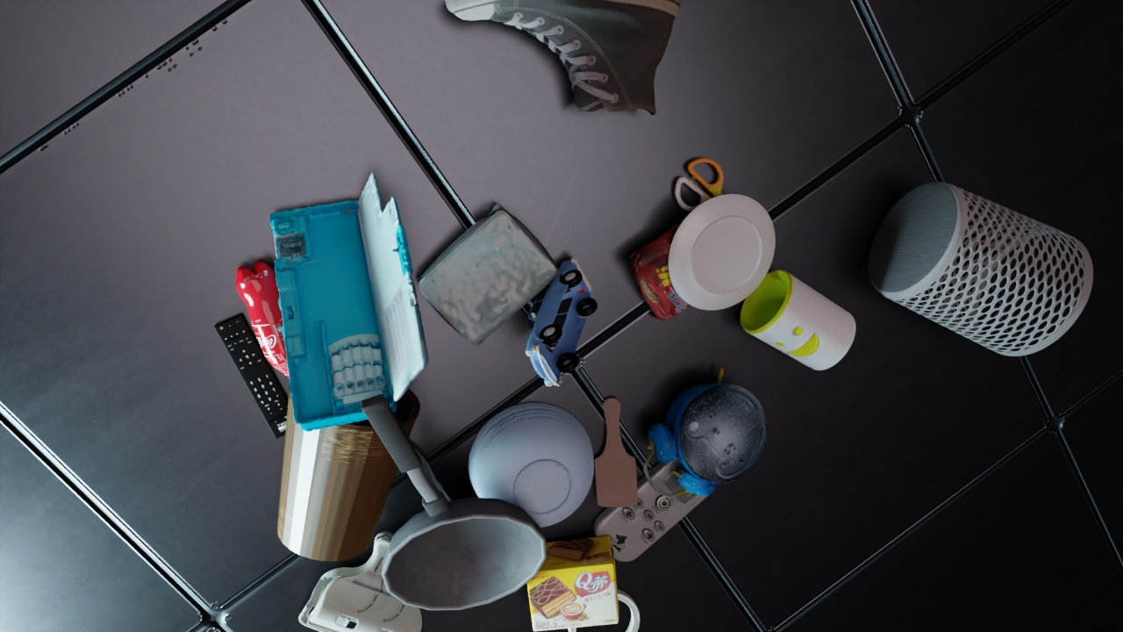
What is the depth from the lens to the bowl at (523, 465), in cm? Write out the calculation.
Opposite edges: (468, 464), (593, 464)
Actual size parallel to the image plane ≈ 14.4 cm
Size in the image = 593 - 468 = 125 px
Focal length ≈ 810 px
Depth = focal length · actual size / size in the image = 810 · 14.4 / 125 = 93.3 cm
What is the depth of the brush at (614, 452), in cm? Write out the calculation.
Opposite edges: (616, 397), (616, 507)
Actual size parallel to the image plane ≈ 13.2 cm
Size in the image = 507 - 397 = 110 px
Depth = focal length · actual size / size in the image = 810 · 13.2 / 110 = 97.2 cm
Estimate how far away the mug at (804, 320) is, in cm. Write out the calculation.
Opposite edges: (751, 293), (846, 354)
Actual size parallel to the image plane ≈ 13.2 cm
Size in the image = √((846 - 751)² + (354 - 293)²) = 113 px
Depth = focal length · actual size / size in the image = 810 · 13.2 / 113 = 94.6 cm
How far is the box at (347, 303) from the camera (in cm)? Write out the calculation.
Opposite edges: (324, 203), (364, 420)
Actual size parallel to the image plane ≈ 21.1 cm
Size in the image = √((364 - 324)² + (420 - 203)²) = 221 px
Depth = focal length · actual size / size in the image = 810 · 21.1 / 221 = 77.3 cm
